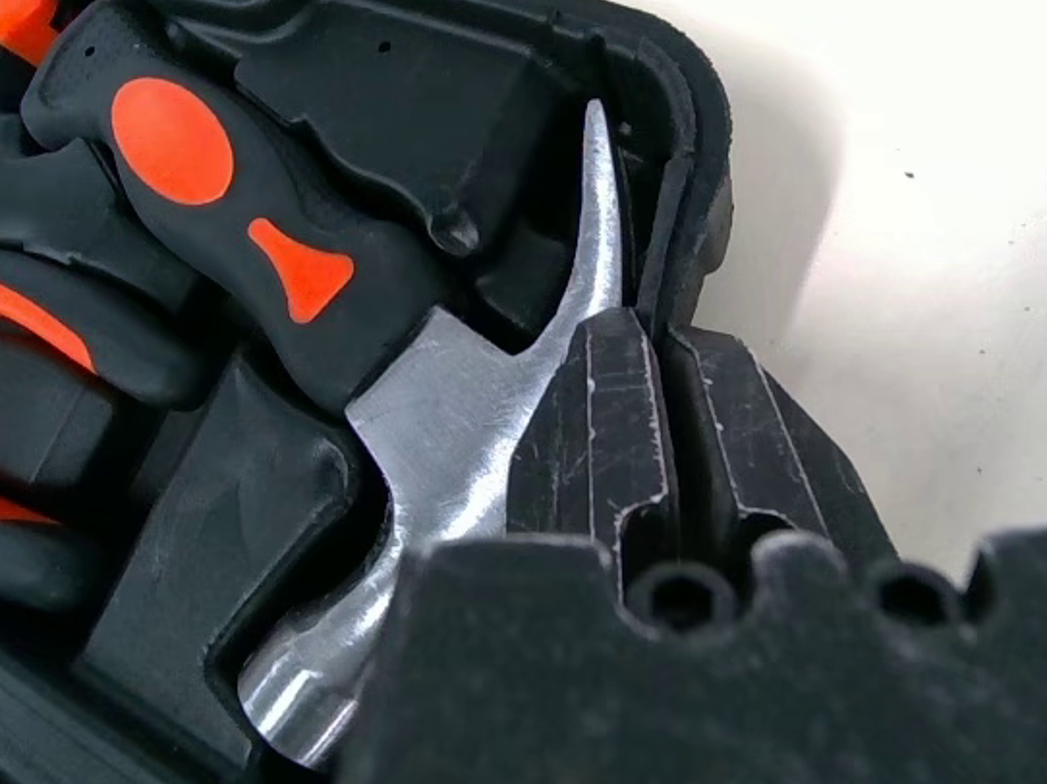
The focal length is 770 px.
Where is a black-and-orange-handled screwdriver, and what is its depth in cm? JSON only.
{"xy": [339, 284], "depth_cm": 11.9}
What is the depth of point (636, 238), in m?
0.12
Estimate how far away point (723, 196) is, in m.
0.12
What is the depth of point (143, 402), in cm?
13.2
